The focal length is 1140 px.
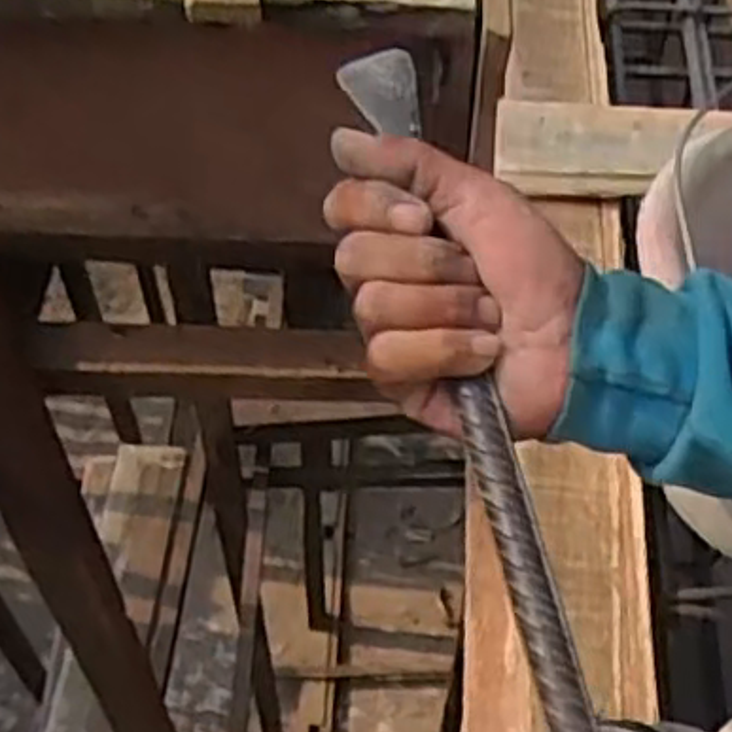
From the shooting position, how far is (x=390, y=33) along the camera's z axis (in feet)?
3.074

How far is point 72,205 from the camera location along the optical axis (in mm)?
1177

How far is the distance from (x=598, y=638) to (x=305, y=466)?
1.980m

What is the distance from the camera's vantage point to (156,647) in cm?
212.8

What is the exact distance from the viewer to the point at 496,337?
40.9 centimetres

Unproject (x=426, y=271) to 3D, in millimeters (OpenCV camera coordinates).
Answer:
(22, -33, 406)

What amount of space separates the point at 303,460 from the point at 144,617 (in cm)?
51.7

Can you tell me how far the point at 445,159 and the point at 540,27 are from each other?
0.533 metres

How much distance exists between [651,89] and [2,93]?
611 mm

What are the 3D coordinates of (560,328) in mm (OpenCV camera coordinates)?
(70, -13, 403)

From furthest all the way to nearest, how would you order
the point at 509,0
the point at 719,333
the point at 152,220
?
the point at 152,220 → the point at 509,0 → the point at 719,333

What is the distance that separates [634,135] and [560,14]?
0.575ft

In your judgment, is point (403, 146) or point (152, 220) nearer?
point (403, 146)

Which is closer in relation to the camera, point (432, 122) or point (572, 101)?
point (572, 101)

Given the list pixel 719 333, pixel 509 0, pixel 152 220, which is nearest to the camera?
pixel 719 333

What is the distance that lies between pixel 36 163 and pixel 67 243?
81mm

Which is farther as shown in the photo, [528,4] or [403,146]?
[528,4]

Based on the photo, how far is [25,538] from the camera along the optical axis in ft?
4.246

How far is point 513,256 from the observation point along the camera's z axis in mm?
405

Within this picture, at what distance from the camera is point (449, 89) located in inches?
38.22

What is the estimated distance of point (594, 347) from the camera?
0.403 metres

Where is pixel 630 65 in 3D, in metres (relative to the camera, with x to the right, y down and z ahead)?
(0.260, -0.293, 1.120)

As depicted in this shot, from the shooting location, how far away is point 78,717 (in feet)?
6.679
